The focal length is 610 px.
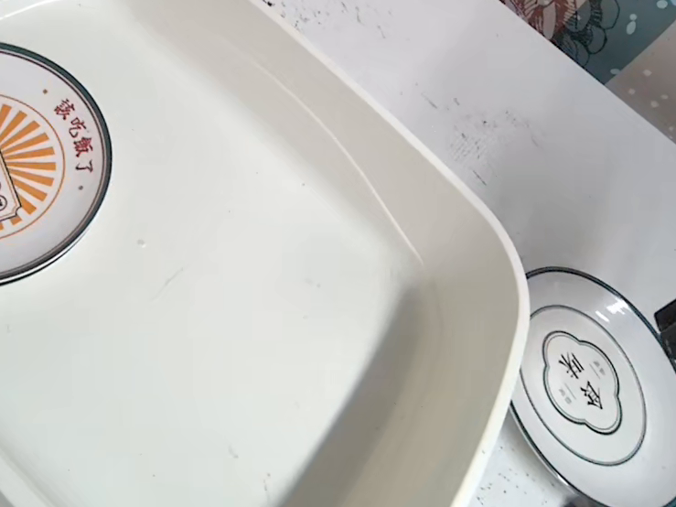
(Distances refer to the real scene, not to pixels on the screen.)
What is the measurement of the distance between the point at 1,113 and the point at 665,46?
2.385ft

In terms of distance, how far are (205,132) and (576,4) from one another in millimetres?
530

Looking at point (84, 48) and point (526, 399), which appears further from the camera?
point (526, 399)

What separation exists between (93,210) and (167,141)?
0.101 meters

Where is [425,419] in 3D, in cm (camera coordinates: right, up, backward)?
(5.4, -10.1, -44.2)

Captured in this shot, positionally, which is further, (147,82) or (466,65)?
(466,65)

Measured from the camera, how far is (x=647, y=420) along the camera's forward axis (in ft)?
1.835

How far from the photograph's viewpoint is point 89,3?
0.486 m

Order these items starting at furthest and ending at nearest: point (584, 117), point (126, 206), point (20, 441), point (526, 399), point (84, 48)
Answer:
point (584, 117)
point (526, 399)
point (84, 48)
point (126, 206)
point (20, 441)

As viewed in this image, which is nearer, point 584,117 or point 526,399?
point 526,399

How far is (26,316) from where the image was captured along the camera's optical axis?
0.375 metres

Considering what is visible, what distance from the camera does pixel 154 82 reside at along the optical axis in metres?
0.490

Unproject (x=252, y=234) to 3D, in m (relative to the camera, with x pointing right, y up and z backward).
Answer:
(-0.068, 0.015, -0.471)

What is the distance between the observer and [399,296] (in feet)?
1.657

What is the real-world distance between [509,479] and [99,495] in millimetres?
287

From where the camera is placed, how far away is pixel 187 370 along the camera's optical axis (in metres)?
0.409

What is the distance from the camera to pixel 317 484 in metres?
0.417

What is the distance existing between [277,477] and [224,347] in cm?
8.3

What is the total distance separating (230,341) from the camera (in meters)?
0.430

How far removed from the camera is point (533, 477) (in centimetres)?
49.6

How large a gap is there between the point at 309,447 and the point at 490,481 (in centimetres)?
13.9

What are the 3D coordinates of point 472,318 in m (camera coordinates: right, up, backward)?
(0.091, -0.040, -0.466)

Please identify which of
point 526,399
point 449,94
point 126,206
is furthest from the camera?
point 449,94
